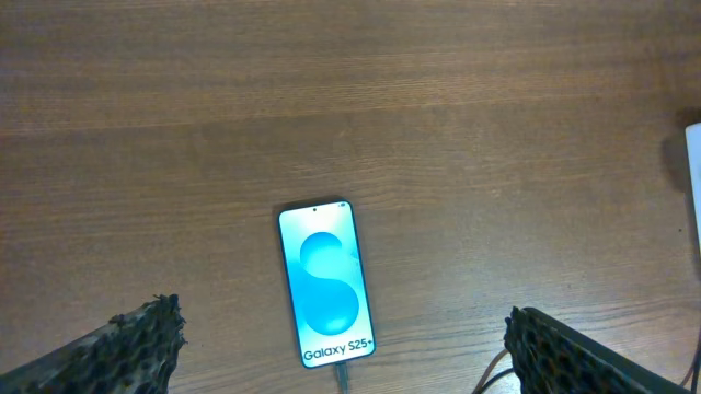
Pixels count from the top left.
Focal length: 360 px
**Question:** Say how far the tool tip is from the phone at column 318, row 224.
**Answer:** 259mm

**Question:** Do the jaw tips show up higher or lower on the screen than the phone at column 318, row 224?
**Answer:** lower

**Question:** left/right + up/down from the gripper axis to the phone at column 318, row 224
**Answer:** 32mm to the left, 107mm down

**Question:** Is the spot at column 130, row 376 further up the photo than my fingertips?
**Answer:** no

